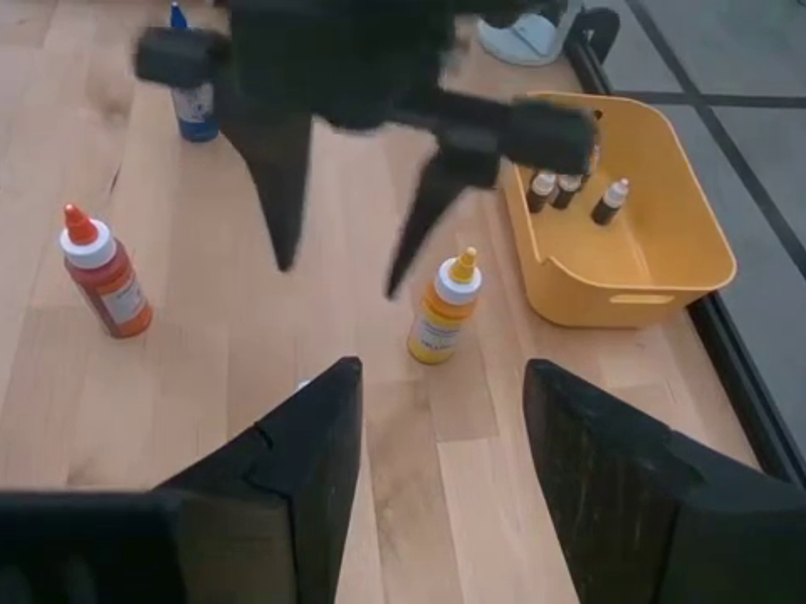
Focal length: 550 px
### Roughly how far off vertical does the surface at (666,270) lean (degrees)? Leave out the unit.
7

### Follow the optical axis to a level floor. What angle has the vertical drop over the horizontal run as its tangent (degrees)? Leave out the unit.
57

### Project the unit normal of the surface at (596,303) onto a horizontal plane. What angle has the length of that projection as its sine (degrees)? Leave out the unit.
84

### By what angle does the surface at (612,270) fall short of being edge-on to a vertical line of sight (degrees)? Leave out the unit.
88

